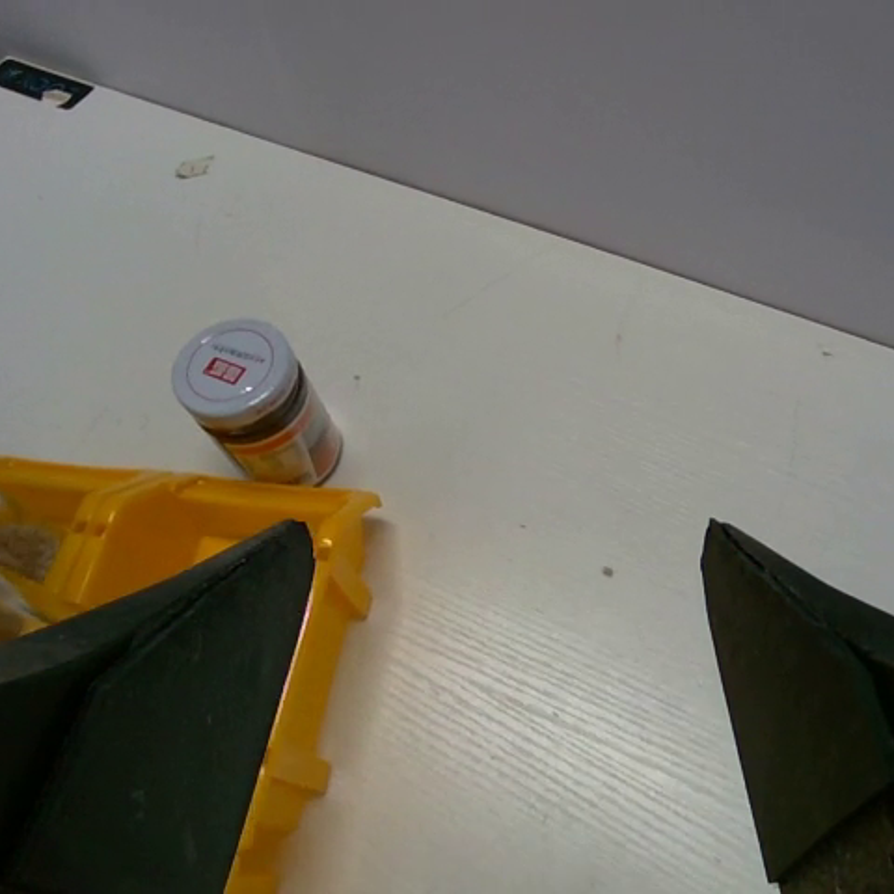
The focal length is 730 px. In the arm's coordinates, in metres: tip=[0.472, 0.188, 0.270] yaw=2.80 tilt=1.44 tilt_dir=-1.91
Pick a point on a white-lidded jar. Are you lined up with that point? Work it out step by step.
White-lidded jar: pixel (241, 380)
Going straight down, the gripper lands at: (549, 757)
Error right in the image ≈ -0.151 m
Error up in the image ≈ 0.161 m
Image right, in the arm's axes = (cos(yaw), sin(yaw)) = (cos(2.80), sin(2.80)) = (-0.942, 0.335)
Image up, in the arm's axes = (-sin(yaw), cos(yaw)) = (-0.335, -0.942)
Move = error right * image right + error up * image up = -0.151 * (-0.942, 0.335) + 0.161 * (-0.335, -0.942) = (0.088, -0.202) m
Goal = tip + move = (0.472, 0.188) + (0.088, -0.202) = (0.560, -0.014) m
Distance to move = sqrt(0.088^2 + (-0.202)^2) = 0.220 m
Lined up (within 0.02 m)? 0.220 >= 0.02, so no
